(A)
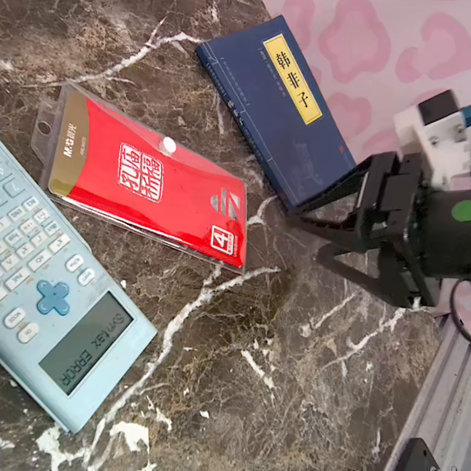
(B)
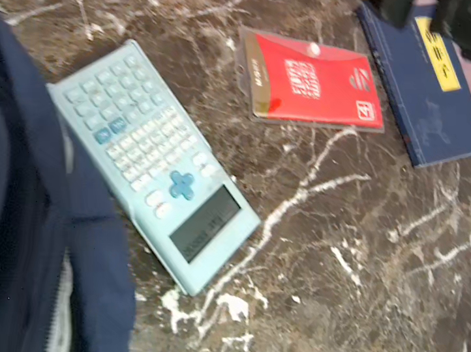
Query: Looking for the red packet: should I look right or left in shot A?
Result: Left.
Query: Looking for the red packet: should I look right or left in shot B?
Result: Right.
